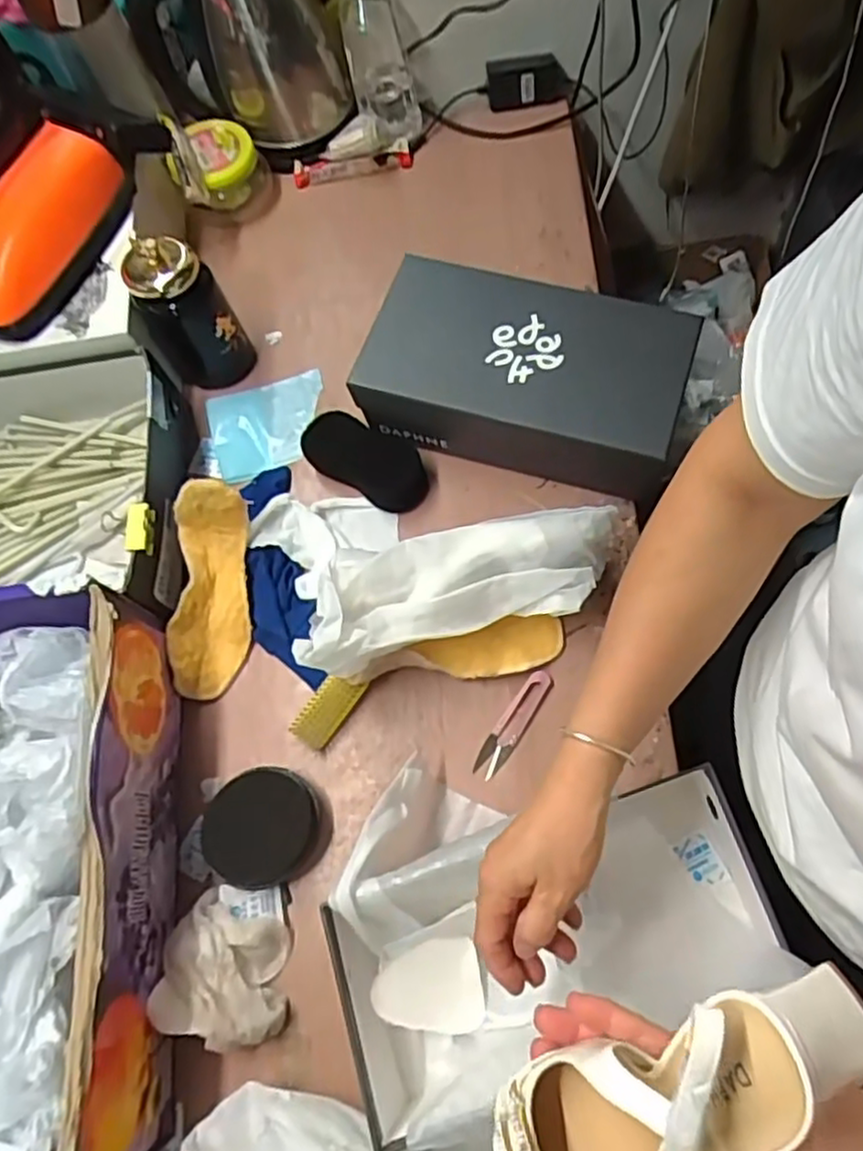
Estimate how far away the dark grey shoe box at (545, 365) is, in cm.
69.3
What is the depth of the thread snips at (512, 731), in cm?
62.7
